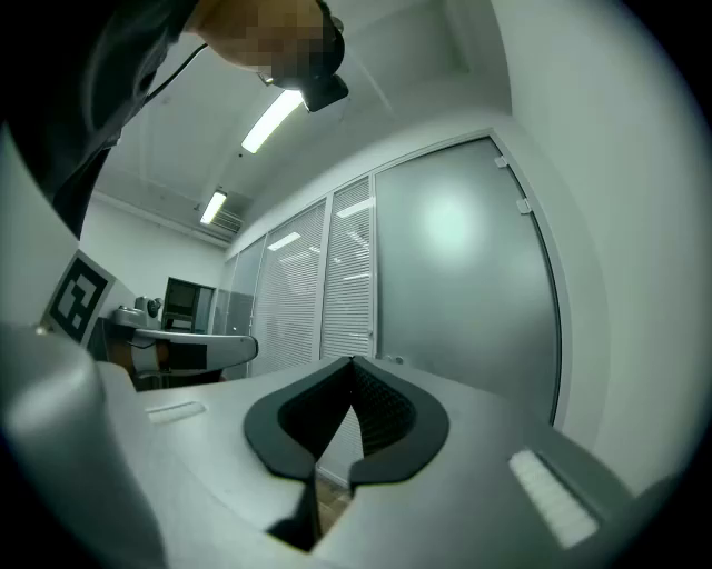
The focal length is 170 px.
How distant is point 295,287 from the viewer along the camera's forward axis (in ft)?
4.55

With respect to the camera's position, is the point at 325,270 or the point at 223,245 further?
the point at 223,245

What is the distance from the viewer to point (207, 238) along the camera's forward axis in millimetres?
2795

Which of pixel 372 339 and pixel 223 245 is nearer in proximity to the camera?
pixel 372 339

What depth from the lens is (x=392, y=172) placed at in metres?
1.11

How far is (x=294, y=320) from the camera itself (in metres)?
1.29

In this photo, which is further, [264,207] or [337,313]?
[264,207]

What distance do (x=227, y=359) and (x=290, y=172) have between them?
9.076 feet

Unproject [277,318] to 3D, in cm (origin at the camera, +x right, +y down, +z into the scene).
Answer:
(-71.6, 39.2, 143.2)

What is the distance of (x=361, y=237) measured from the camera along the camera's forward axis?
1116 millimetres

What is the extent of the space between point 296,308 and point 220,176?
112.15 inches

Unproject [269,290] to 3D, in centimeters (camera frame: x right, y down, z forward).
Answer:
(-89.2, 15.6, 162.7)

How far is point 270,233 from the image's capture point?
1972 mm

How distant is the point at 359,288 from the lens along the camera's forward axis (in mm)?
1021

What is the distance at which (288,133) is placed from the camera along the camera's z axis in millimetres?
1873

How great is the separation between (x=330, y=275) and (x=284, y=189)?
5.806ft

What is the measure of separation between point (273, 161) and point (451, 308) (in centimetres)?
306.7
